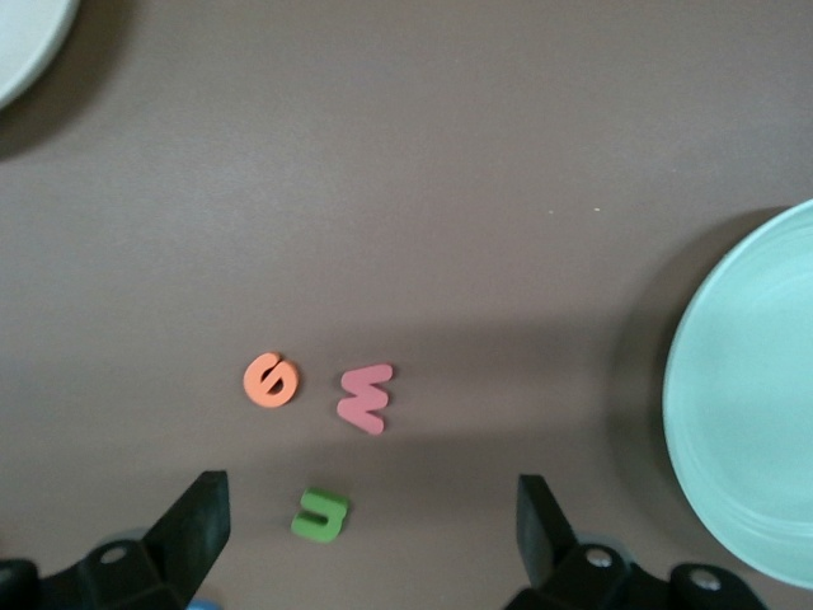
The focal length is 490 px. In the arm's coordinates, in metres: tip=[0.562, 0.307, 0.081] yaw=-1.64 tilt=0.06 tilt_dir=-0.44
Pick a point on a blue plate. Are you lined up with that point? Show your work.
Blue plate: pixel (738, 388)
Going straight down, the gripper lands at: (383, 413)
Gap right in the picture: about 0.182 m
Gap up in the picture: about 0.011 m
Picture right, in the arm's axes = (cos(yaw), sin(yaw)) = (cos(-1.64), sin(-1.64)) = (-0.069, -0.998)
Picture up, in the arm's axes = (-sin(yaw), cos(yaw)) = (0.998, -0.069)
Move = gap right * picture right + gap up * picture up = 0.182 * (-0.069, -0.998) + 0.011 * (0.998, -0.069) = (-0.002, -0.182) m
Goal = tip + move = (0.562, 0.307) + (-0.002, -0.182) = (0.560, 0.125) m
Length of the move = sqrt((-0.002)^2 + (-0.182)^2) = 0.182 m
Lined up (within 0.02 m)? 0.182 >= 0.02, so no
